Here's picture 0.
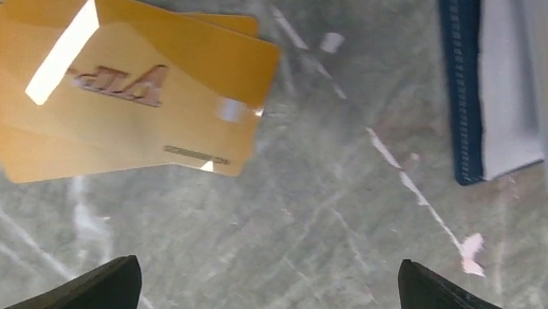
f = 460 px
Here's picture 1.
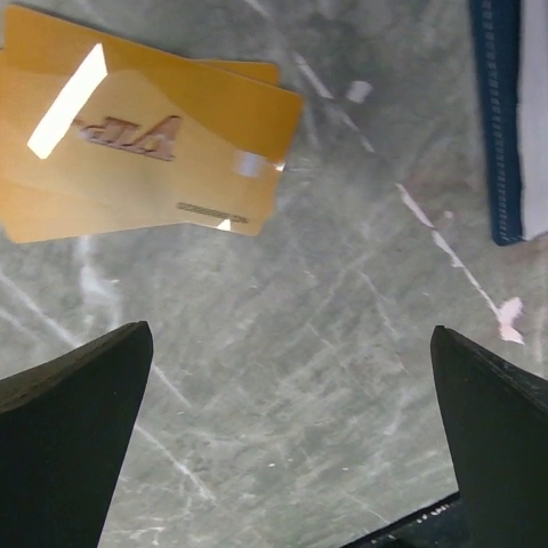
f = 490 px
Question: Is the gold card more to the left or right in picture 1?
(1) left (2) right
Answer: 1

